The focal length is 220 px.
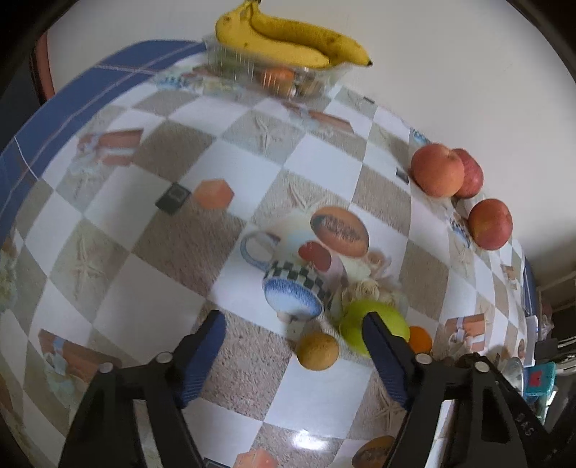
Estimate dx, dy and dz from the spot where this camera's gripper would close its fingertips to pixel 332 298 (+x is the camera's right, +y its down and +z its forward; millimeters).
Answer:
(29, -2, 24)

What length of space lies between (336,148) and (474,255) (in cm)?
23.2

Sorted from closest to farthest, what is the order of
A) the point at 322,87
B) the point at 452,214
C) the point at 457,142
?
the point at 322,87 → the point at 452,214 → the point at 457,142

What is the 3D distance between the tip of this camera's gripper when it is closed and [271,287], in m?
0.023

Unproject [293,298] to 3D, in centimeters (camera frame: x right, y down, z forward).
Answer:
(0.1, 3.0, 14.6)

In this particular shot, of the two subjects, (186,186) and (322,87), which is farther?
(322,87)

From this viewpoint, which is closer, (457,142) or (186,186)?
(186,186)

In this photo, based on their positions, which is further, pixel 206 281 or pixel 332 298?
pixel 332 298

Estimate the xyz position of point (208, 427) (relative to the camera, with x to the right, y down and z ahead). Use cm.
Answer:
(-5.2, 11.0, 10.0)

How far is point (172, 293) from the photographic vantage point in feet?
0.409

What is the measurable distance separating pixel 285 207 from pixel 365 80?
28.8 cm

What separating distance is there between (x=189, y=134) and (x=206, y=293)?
0.143m

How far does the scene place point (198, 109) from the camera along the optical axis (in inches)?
7.03

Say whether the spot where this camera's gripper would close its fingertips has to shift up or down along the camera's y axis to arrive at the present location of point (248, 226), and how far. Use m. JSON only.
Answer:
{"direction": "up", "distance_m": 0.053}

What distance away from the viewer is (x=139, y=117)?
15.8cm

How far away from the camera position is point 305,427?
11.6 cm

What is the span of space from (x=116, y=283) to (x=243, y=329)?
94mm

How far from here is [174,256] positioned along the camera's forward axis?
132mm

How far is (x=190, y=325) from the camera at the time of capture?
12.2cm

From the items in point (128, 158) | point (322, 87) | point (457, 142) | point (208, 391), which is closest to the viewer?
point (208, 391)

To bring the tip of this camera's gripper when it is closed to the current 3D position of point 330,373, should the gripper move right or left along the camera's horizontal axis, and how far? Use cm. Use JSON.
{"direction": "right", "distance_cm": 2.7}

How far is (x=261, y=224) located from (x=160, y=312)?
93 millimetres

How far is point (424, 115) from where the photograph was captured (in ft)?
0.872

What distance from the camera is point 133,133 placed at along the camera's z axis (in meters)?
0.150

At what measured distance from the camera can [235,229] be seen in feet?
0.493

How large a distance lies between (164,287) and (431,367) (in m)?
0.148

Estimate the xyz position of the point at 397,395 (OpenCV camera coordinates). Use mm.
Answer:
(39, 53, 62)
